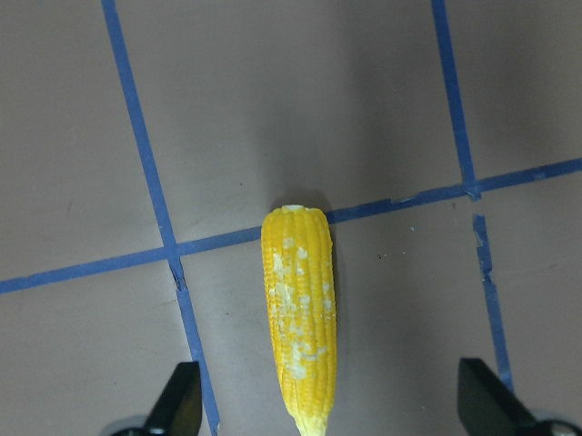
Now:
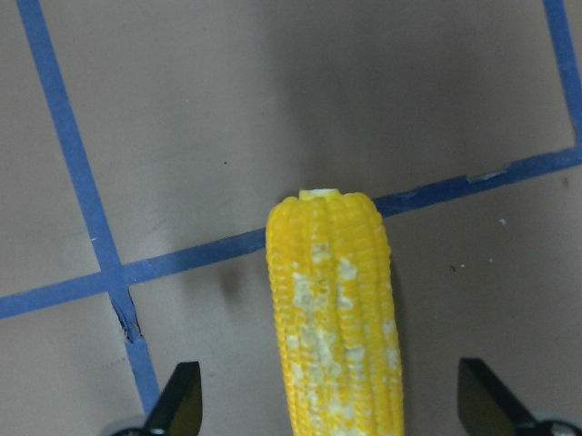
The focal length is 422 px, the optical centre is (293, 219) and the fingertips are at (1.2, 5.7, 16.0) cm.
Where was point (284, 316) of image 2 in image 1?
[268, 278]
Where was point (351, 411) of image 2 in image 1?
[301, 331]
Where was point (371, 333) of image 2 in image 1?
[314, 289]
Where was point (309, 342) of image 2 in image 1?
[280, 292]
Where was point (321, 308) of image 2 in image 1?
[287, 274]
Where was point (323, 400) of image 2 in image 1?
[286, 324]
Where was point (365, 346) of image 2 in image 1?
[310, 296]
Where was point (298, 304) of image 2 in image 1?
[275, 271]
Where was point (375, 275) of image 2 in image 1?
[318, 257]
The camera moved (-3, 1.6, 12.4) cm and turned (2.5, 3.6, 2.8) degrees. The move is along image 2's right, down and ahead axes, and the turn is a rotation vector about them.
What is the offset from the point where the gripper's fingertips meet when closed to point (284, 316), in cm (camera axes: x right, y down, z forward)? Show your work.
Same point in image 1: (268, 278)
Lens distortion: small
Corrected for the turn = (268, 278) rotated by (-2.5, -3.6, -2.8) degrees = (244, 299)
Parallax in x = 244 - 284 = -40 px
Pixels from centre = 244 - 293 = -49 px
Depth = (focal length * move right - pixels from centre * move ahead) / parallax = (422 * (-3) - (-49) * 12.4) / (-40) = (-1266 - (-607.6)) / (-40) = -658.4 / (-40) = 16.5 cm
Right of the camera = (x - centre x) * depth / focal length = (284 - 293) * 16.5 / 422 = -0.4 cm
Down from the camera = (y - centre y) * depth / focal length = (316 - 219) * 16.5 / 422 = 3.8 cm
From the fingertips = (right, down, depth) - fingertips = (-0.4, 3.8, 16.5) - (1.2, 5.7, 16.0) = (-1.6, -1.9, 0.5) cm
Between the fingers? no
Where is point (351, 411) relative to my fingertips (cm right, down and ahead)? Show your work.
Same point in image 1: (301, 331)
Lens distortion: small
Corrected for the turn = (301, 331) rotated by (-2.5, -3.6, -2.8) degrees = (280, 351)
Parallax in x = 280 - 351 = -71 px
Pixels from centre = 280 - 293 = -13 px
Depth = (focal length * move right - pixels from centre * move ahead) / parallax = (422 * (-3) - (-13) * 12.4) / (-71) = (-1266 - (-161.2)) / (-71) = -1104.8 / (-71) = 15.6 cm
Right of the camera = (x - centre x) * depth / focal length = (351 - 293) * 15.6 / 422 = 2.1 cm
Down from the camera = (y - centre y) * depth / focal length = (411 - 219) * 15.6 / 422 = 7.1 cm
From the fingertips = (right, down, depth) - fingertips = (2.1, 7.1, 15.6) - (1.2, 5.7, 16.0) = (0.9, 1.4, -0.4) cm
Between the fingers? maybe
